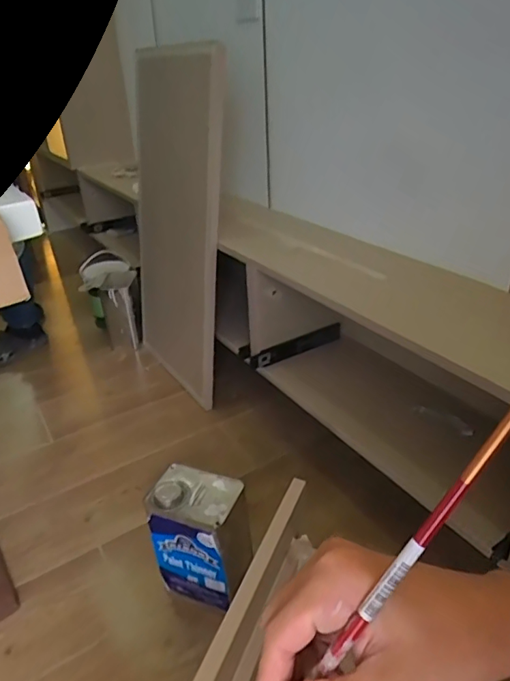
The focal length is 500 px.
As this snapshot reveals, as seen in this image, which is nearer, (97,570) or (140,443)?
(97,570)

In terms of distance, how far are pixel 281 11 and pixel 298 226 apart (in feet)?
1.564

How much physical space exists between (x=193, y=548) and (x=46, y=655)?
33.0 centimetres

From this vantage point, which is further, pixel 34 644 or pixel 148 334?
pixel 148 334

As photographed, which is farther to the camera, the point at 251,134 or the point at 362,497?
the point at 251,134

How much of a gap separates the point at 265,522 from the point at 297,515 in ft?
0.533

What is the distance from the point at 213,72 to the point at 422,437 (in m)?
0.909

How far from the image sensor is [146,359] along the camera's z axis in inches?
65.53

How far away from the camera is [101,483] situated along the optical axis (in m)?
1.236

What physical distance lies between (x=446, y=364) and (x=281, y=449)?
0.645 metres

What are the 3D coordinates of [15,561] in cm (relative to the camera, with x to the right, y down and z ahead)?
(-49.2, 45.3, 102.7)

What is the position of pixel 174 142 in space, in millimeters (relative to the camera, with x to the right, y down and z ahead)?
(-210, -512, 1298)

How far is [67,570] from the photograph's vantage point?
101.8 centimetres

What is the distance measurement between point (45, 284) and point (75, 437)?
4.933ft

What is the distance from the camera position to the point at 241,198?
1.515 metres

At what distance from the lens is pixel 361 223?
1225 mm

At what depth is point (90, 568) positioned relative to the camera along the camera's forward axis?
1.030 meters

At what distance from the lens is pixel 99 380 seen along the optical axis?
5.307 ft

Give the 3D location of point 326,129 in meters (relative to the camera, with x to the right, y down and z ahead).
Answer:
(0.164, -0.480, 1.138)

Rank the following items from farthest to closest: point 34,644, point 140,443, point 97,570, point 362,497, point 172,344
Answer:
point 172,344 → point 140,443 → point 362,497 → point 97,570 → point 34,644

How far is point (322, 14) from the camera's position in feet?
3.171

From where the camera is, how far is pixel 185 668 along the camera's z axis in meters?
0.854

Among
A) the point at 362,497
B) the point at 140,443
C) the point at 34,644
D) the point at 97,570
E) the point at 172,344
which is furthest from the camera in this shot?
the point at 172,344
